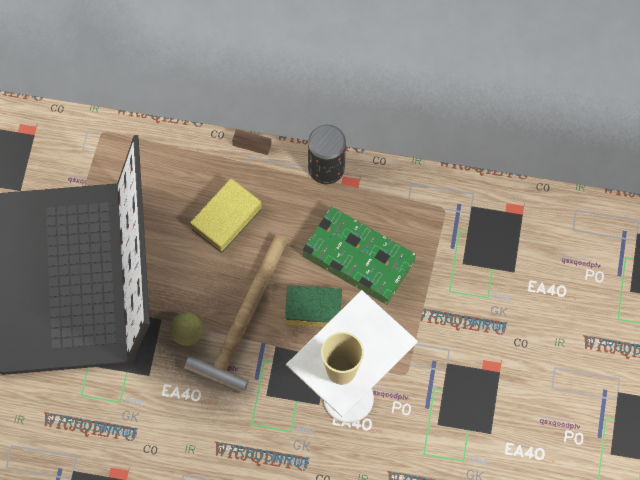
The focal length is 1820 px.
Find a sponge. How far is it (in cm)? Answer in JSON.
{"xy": [226, 215], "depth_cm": 320.7}
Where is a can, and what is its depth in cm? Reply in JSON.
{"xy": [326, 154], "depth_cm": 315.5}
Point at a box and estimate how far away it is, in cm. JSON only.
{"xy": [359, 255], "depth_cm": 317.8}
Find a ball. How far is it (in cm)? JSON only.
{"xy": [186, 329], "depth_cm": 311.0}
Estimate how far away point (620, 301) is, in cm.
319.1
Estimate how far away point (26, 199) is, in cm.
324.0
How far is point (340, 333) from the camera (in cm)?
278.3
